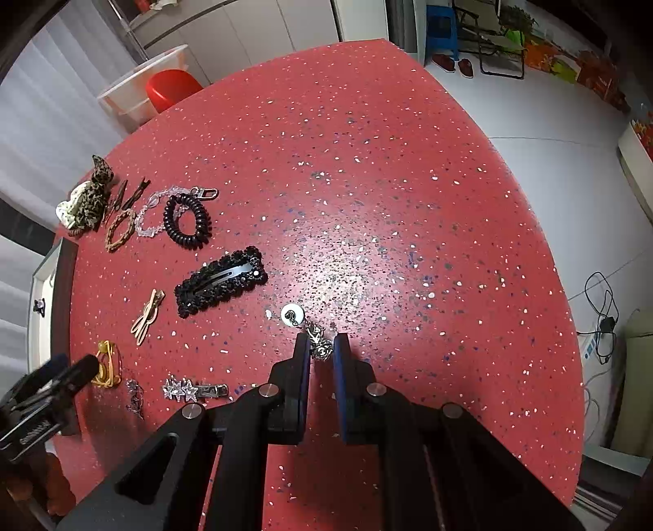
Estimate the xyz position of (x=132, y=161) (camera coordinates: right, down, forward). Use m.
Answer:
(-0.291, -0.182, 0.278)

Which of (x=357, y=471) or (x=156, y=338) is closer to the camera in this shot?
(x=357, y=471)

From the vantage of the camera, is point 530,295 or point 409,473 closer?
point 409,473

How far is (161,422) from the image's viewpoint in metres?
0.153

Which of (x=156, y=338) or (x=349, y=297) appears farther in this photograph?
(x=156, y=338)

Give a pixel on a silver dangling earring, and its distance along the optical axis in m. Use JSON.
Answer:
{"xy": [320, 347], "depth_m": 0.131}

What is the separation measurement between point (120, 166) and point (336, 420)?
0.465m

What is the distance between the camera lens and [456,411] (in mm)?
59

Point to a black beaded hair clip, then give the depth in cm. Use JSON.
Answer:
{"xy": [223, 282], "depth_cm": 16.7}

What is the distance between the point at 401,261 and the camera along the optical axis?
154 mm

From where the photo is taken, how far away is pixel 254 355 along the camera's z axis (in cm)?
15.5

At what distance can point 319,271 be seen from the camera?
16.3 cm

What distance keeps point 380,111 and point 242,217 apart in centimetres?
16.5

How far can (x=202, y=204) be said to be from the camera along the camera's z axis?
0.204 m

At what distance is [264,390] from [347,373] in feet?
0.097

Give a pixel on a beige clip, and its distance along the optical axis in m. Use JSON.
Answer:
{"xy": [147, 319], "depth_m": 0.181}

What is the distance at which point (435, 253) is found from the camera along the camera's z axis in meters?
0.151

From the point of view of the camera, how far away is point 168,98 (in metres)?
0.504

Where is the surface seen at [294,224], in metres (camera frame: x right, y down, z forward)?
(-0.018, -0.039, 0.177)

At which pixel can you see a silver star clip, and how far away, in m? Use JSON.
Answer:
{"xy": [192, 390], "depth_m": 0.148}

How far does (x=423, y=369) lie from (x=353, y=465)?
0.244ft
